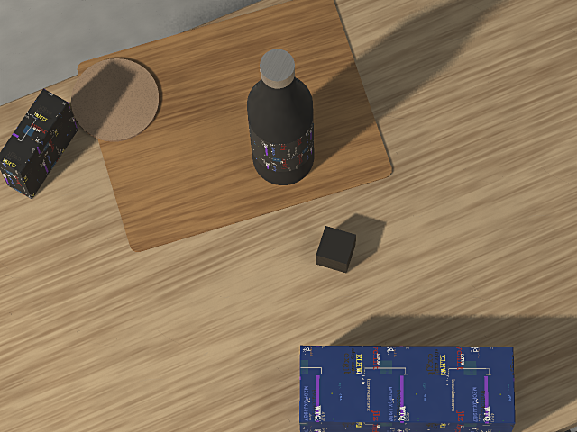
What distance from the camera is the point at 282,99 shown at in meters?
1.723

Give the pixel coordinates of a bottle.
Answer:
(280, 121)

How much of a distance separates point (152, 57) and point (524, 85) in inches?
14.45

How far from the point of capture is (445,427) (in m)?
1.770

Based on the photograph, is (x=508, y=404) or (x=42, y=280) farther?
(x=42, y=280)

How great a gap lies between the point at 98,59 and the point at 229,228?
0.718ft

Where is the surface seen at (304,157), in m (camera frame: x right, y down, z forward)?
(0.015, -0.055, 1.847)

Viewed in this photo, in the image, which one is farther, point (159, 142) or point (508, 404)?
point (159, 142)

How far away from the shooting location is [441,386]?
69.37 inches

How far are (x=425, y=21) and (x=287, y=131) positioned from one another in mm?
261

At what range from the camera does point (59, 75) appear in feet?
9.036

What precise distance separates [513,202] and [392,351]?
8.55 inches

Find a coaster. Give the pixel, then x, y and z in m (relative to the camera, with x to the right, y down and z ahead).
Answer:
(114, 100), at (-0.170, -0.114, 1.924)

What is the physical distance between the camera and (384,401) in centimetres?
175.9

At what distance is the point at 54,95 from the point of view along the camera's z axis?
185.1cm

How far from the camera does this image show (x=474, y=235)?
1880 mm

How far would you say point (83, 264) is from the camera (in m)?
1.879

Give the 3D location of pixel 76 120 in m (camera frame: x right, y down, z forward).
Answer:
(-0.208, -0.094, 1.920)
